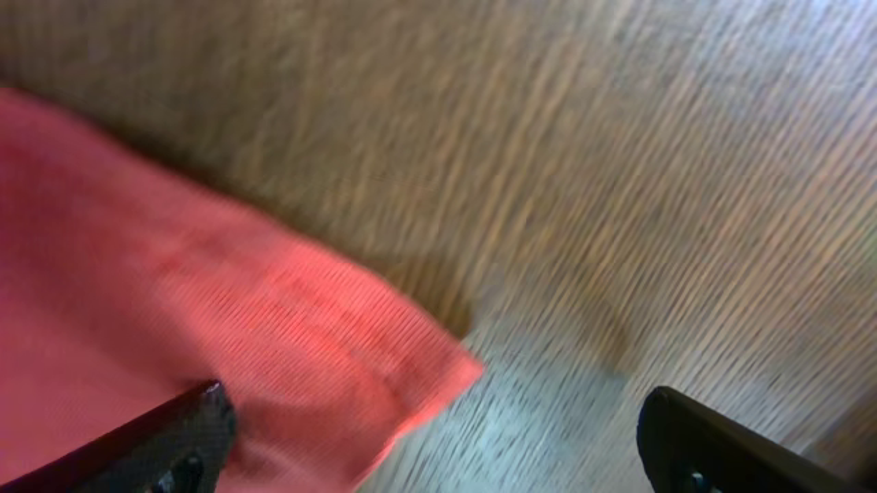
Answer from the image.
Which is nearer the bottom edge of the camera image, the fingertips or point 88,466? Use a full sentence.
Point 88,466 is closer to the bottom edge than the fingertips.

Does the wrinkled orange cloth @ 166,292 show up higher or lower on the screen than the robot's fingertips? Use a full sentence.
In the picture, the wrinkled orange cloth @ 166,292 appears higher than the robot's fingertips.

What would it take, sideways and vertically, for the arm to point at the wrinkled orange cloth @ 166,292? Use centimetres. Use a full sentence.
The sideways and vertical offset from the gripper's axis to the wrinkled orange cloth @ 166,292 is 4.9 cm to the left and 3.0 cm up.

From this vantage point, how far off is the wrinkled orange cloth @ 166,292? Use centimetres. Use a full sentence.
The camera sees the wrinkled orange cloth @ 166,292 at a depth of 8.1 cm.

